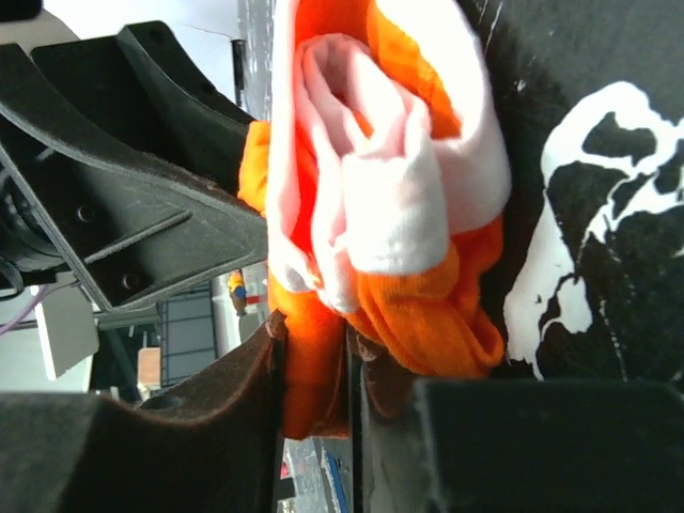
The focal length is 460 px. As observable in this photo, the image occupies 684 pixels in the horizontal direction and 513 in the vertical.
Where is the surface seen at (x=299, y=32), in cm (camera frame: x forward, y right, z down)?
(10.8, -1.0, -5.2)

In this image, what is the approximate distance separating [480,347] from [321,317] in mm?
41

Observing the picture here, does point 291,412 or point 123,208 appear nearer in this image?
point 291,412

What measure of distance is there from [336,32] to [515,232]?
6.5 centimetres

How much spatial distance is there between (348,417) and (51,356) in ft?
3.23

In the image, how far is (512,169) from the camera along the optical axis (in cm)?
8.0

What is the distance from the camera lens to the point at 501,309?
0.09 m

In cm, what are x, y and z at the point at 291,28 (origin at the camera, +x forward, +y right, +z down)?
(10.4, -1.1, -5.1)

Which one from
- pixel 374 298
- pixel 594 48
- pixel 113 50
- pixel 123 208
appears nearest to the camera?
pixel 594 48

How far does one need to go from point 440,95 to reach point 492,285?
0.123 ft

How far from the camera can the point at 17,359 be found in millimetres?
2697

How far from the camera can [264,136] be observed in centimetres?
13.3

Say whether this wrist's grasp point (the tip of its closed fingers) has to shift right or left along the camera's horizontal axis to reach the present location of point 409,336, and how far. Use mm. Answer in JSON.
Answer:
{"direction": "right", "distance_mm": 20}

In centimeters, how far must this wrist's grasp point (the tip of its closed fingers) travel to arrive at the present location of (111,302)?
8.2

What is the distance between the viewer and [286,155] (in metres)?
0.10

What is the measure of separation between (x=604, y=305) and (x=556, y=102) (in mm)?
30

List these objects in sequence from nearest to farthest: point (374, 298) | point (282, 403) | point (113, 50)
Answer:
point (374, 298) → point (282, 403) → point (113, 50)

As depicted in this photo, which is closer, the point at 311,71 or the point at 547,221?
the point at 547,221

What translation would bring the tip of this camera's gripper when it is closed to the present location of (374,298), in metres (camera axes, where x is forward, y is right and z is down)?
(-0.065, 0.013, -0.011)

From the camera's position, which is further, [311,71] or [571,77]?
[311,71]

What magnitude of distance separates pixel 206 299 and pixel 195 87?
268.6cm

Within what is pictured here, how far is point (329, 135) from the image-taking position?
9.8cm

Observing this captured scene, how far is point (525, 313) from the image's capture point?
8.1 centimetres

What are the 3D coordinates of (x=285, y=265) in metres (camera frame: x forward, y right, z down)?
(0.103, -0.012, 0.002)

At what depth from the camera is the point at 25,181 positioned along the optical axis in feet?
0.50

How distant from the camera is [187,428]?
0.188 ft

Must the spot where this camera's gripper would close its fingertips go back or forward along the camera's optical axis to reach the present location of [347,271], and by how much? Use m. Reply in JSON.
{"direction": "back", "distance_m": 0.064}
